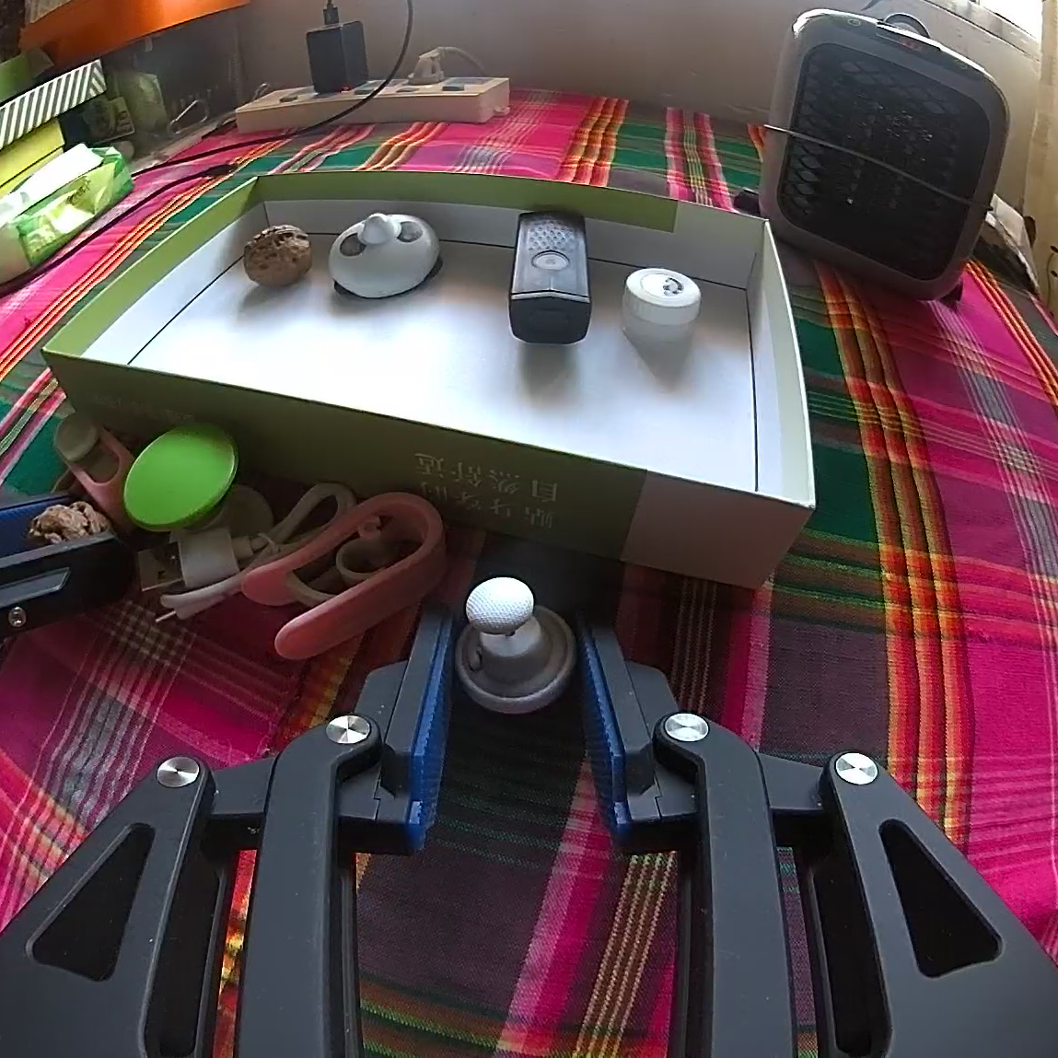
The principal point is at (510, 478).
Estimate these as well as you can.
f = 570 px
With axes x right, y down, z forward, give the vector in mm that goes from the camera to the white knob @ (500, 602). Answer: (-2, 22, 100)
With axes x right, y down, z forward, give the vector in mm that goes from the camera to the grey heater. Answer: (167, -150, 178)
